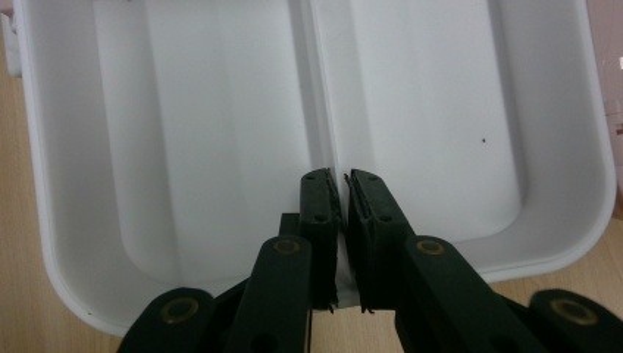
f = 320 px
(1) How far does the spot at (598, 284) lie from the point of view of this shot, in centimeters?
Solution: 22.5 cm
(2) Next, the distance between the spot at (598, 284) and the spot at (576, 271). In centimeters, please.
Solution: 1.8 cm
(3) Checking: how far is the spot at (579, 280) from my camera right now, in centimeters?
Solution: 22.5 cm
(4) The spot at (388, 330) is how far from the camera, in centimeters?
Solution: 21.6 cm
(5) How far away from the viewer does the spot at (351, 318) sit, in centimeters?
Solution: 21.5 cm
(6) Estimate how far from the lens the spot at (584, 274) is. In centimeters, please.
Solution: 22.5 cm
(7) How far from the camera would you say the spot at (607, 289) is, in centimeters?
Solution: 22.5 cm
